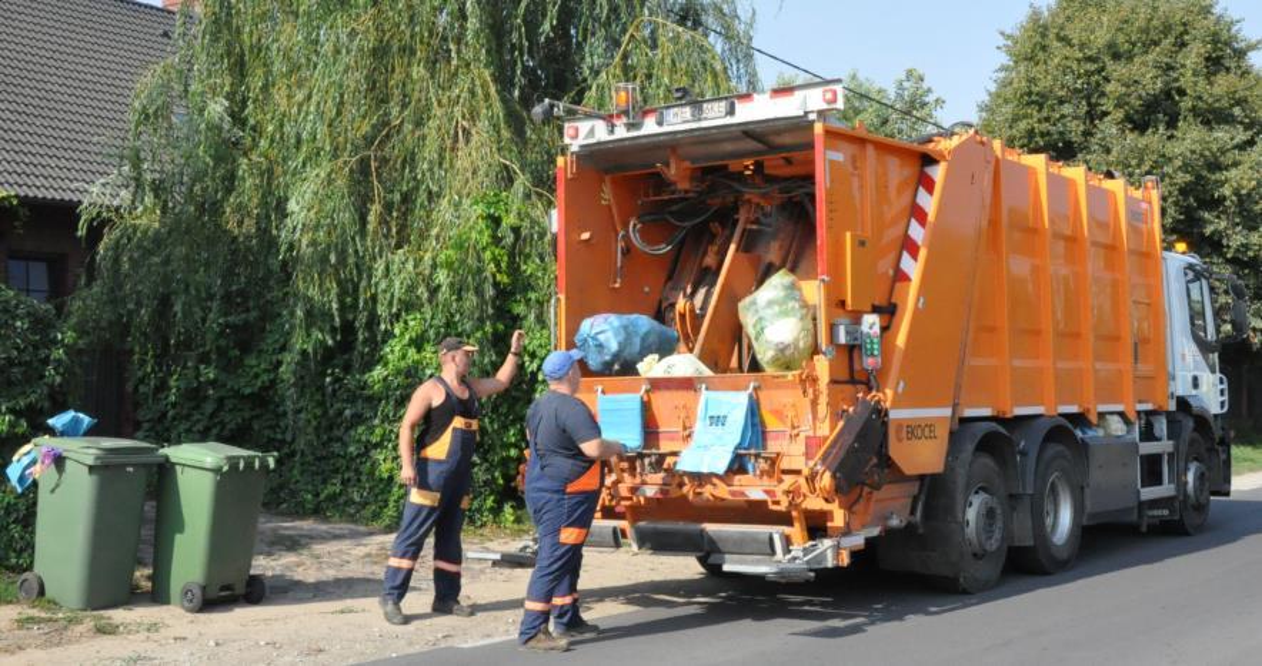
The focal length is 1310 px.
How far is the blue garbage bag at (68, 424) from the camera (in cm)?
825.8
